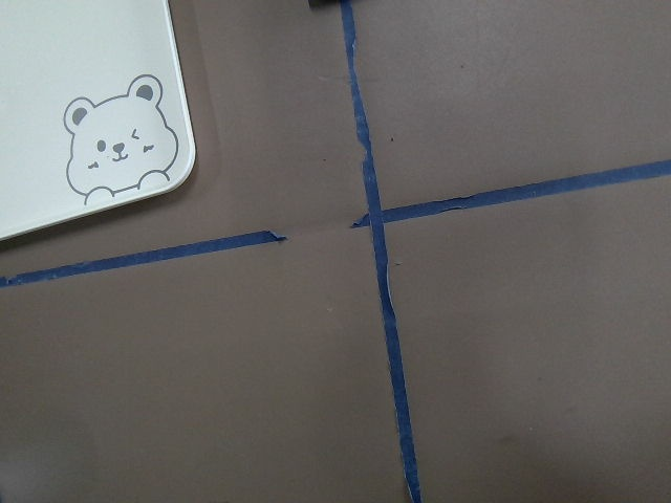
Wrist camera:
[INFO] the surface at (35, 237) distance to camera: 44.2 centimetres
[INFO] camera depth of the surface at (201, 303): 40.0 centimetres
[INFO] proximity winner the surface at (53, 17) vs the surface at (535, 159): the surface at (535, 159)
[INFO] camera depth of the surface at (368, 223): 37.2 centimetres
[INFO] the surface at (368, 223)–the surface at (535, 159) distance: 12.8 centimetres
